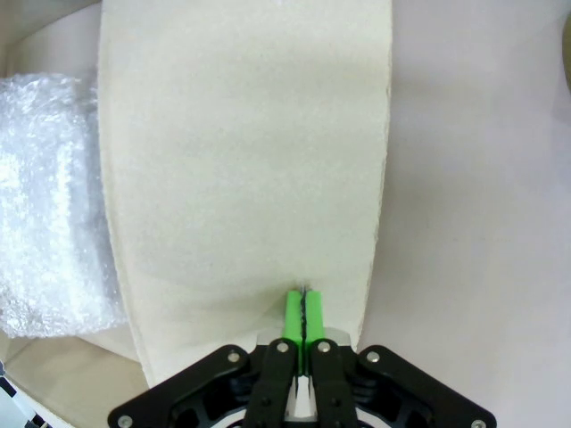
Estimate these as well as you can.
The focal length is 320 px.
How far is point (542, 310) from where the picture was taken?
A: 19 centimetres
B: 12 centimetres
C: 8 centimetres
A

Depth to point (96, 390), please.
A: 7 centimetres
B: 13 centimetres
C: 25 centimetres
C

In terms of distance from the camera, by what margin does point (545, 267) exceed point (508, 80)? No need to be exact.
3 centimetres

